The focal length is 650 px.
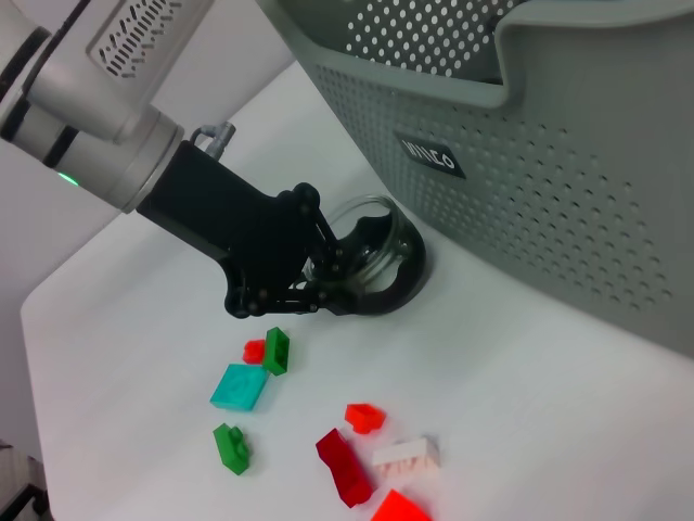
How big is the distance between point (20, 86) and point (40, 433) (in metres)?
0.39

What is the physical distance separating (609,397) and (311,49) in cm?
23.7

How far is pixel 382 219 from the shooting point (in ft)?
1.39

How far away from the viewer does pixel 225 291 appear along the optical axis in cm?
55.4

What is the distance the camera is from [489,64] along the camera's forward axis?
52.7 centimetres

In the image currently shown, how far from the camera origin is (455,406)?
0.35 meters

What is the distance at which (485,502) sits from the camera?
30.7cm

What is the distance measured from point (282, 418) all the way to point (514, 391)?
0.503 feet

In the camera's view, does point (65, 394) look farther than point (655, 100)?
Yes

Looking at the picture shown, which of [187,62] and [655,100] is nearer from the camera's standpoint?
[655,100]

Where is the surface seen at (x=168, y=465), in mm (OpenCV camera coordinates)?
(-125, 135, 447)

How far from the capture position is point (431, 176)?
1.187 feet

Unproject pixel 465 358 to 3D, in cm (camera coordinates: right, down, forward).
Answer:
(6.2, 5.3, 36.7)

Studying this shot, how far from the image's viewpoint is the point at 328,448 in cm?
36.4

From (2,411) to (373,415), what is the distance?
25.11 inches

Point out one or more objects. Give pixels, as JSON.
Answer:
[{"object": "dark glass teacup", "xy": [374, 258]}]

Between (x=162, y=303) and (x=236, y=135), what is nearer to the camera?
(x=162, y=303)

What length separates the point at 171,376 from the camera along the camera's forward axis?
514 mm
